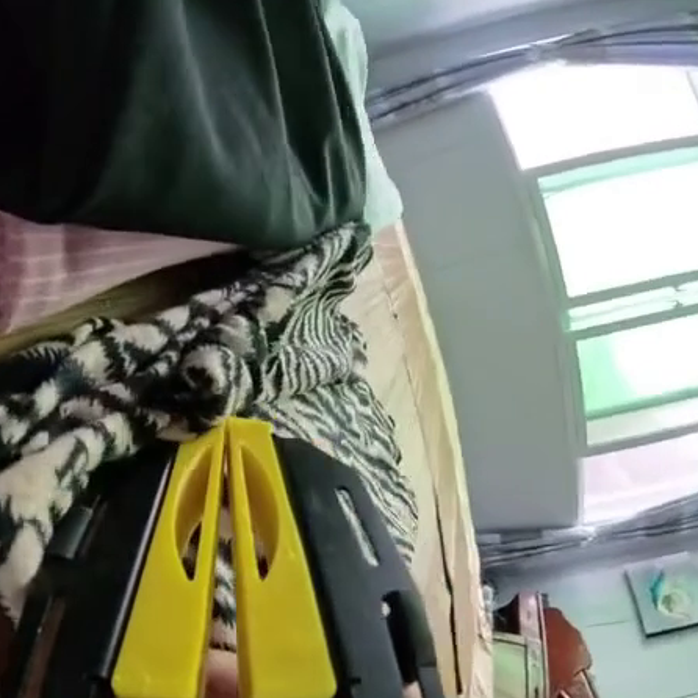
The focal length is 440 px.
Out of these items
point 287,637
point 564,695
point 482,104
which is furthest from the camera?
point 482,104

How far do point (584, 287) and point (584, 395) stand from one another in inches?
25.25

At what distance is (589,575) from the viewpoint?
2573 millimetres

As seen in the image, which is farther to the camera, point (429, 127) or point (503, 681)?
point (429, 127)

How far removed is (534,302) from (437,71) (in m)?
1.35

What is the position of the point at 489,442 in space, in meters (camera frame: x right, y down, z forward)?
(0.885, 0.538, 2.705)

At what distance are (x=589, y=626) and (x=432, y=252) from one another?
235.7 centimetres

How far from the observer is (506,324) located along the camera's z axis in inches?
100.74

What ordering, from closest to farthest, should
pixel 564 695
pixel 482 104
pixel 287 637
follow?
pixel 287 637
pixel 564 695
pixel 482 104

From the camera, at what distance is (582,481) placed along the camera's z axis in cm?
266.2

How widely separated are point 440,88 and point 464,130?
0.26m

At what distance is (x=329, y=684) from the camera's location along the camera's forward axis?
56 millimetres

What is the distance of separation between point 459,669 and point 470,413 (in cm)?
169.5

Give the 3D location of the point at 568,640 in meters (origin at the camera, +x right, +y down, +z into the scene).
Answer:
(1.354, 1.506, 2.042)

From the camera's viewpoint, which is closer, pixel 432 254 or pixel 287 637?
pixel 287 637

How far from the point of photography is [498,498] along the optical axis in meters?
2.77

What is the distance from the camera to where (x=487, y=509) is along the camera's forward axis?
2.79m

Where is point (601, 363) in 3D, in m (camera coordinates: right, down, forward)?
(1.556, 0.030, 2.570)

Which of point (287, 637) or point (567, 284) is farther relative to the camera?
point (567, 284)

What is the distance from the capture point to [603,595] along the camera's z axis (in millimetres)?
2383

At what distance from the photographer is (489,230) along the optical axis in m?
2.48

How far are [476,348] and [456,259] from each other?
0.52m

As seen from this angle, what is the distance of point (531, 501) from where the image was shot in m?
2.73
